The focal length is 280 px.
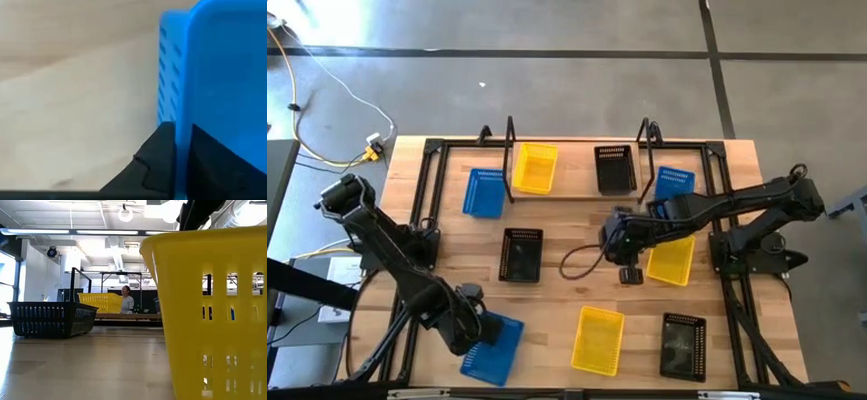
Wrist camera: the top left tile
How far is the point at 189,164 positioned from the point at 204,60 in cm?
9.0

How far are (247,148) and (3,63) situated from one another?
0.170 m

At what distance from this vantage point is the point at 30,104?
0.197 m

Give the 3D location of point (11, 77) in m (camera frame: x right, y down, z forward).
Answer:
(-0.077, -0.014, 0.185)

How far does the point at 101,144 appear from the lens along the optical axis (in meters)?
0.226

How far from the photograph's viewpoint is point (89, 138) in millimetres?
221

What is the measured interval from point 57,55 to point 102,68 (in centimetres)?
3.0

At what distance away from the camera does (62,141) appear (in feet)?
0.712

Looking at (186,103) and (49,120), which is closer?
(186,103)

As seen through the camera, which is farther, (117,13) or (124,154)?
(124,154)

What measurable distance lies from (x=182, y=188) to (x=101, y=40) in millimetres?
118

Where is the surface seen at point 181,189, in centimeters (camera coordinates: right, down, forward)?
(1.6, 2.9, 9.2)

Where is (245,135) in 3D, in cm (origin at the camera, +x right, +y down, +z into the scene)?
(7.7, 2.5, 18.9)

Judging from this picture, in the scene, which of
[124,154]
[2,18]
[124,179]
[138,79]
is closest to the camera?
[124,179]

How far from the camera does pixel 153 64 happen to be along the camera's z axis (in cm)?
19.8

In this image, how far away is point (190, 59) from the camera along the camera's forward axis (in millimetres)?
77

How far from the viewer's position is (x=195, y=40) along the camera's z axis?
75 millimetres

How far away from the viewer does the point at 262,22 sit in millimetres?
156

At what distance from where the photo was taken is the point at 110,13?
0.175 m

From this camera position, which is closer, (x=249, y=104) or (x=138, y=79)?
(x=249, y=104)

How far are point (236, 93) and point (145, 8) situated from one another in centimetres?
7.9

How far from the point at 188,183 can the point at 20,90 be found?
0.140 m

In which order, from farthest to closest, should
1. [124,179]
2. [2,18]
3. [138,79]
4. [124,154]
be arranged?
[124,154], [138,79], [2,18], [124,179]
